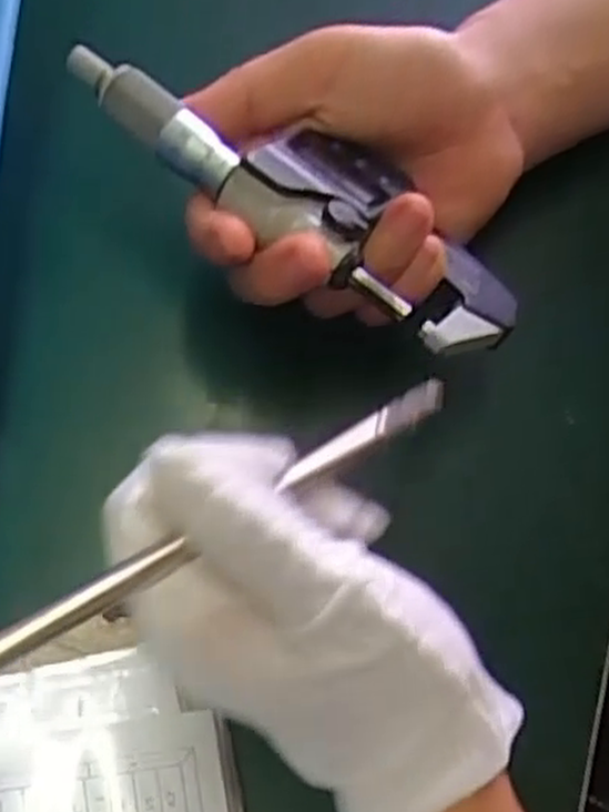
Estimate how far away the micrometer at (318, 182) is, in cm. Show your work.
Endpoints: (79, 47), (515, 325)
Physical size ≈ 16.1 cm
Size in pixels = √((515 − 79)² + (325 − 47)²) = 517 px
Focal length ≈ 890 px
Distance = focal length × physical size ÷ size in pixels = 890 × 16.1 ÷ 517 = 27.7 cm
